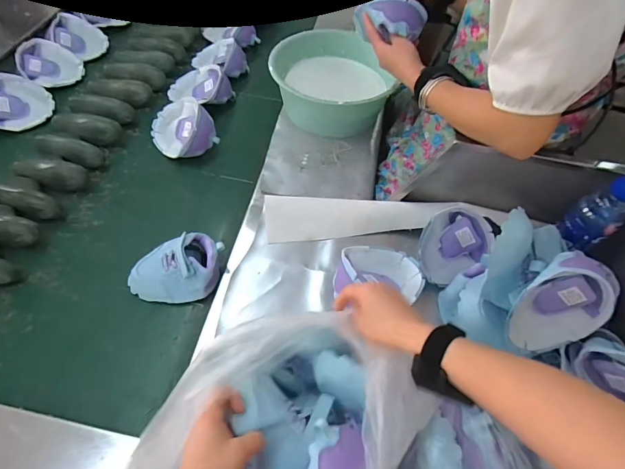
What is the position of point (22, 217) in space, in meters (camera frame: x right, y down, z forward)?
(-0.563, -0.034, 0.738)

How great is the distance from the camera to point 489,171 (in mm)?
769

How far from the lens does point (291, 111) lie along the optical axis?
37.66 inches

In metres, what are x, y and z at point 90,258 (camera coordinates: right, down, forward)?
(-0.423, 0.045, 0.727)

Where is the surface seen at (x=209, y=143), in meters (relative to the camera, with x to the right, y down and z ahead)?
(-0.237, -0.208, 0.881)

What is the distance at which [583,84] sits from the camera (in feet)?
1.618

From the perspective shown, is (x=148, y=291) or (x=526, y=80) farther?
(x=148, y=291)

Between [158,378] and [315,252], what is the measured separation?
13.44 inches

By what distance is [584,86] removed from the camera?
1.623 feet

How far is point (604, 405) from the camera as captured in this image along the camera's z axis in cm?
28.3

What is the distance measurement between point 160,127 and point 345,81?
0.470 meters

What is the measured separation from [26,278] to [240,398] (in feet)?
1.726

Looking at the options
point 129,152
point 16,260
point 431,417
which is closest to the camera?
point 431,417

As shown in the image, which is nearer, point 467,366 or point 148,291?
point 467,366

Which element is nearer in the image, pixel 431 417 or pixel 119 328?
pixel 431 417

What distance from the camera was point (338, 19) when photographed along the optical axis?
51.82 inches

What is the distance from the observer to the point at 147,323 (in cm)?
65.5

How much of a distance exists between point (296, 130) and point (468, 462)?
75.8cm

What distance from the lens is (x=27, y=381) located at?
0.586 metres

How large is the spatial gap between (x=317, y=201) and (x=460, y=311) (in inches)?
12.96

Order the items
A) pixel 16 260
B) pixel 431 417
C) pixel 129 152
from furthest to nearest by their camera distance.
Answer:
pixel 129 152
pixel 16 260
pixel 431 417

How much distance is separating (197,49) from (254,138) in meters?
0.478

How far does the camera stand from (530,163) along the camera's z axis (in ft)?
2.431
